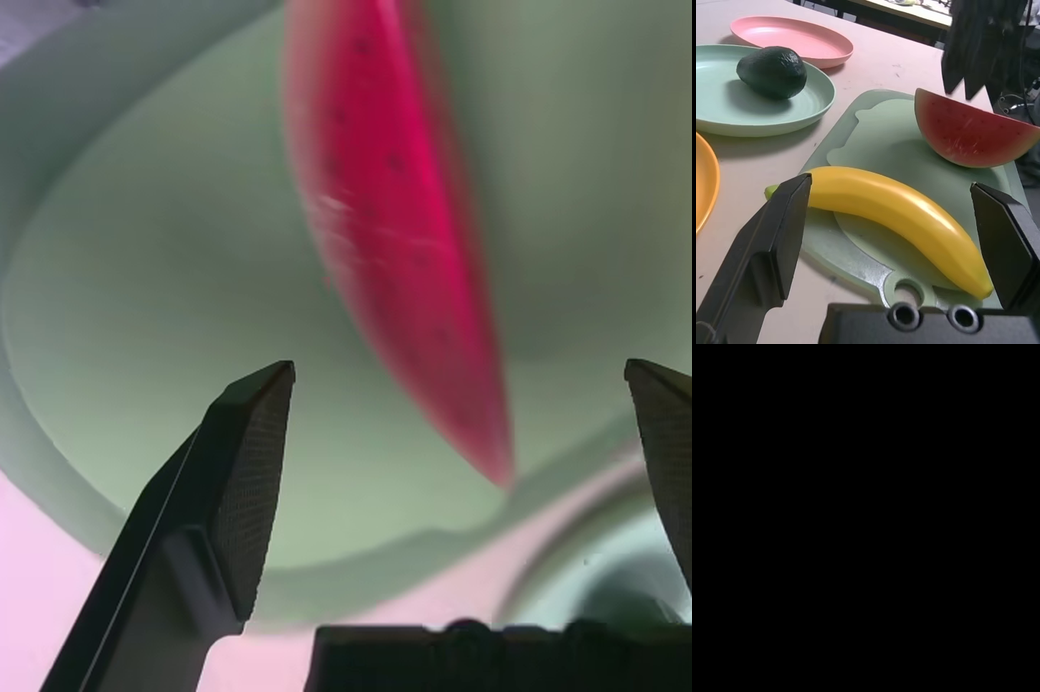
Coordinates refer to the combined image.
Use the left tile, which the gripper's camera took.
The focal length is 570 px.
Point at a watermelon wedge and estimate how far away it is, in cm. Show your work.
Position in the image: (393, 216)
Endpoints: (324, 260), (473, 226)
Span in pixels = √((473 − 324)² + (260 − 226)²) = 153 px
True span ≈ 4.8 cm
Distance from the camera = focal length × true span / span in pixels = 570 × 4.8 / 153 = 17.9 cm
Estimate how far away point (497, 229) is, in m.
0.182
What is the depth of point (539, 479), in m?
0.222
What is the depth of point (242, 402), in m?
0.100
